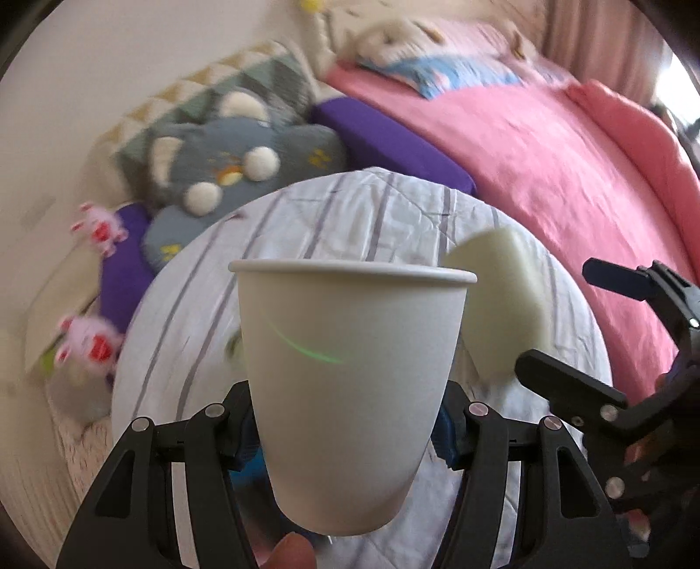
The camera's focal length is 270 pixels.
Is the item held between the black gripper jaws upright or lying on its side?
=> It is upright.
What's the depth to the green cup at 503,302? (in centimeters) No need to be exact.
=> approx. 16 centimetres
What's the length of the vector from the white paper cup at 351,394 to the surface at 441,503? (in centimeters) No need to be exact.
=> approx. 19 centimetres
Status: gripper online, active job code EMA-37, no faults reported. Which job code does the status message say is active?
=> The active job code is EMA-37.
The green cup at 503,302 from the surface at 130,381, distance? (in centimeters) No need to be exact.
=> approx. 37 centimetres
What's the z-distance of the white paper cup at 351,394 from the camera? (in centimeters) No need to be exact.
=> approx. 6 centimetres
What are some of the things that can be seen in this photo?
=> The photo shows a white cup in a black gripper, a pale yellowish-green cup-like object, a round table with a striped cloth, a bed with pink bedding, a grey plush cushion and small pink toys.
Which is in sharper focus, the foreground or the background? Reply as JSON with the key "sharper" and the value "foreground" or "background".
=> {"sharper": "foreground"}
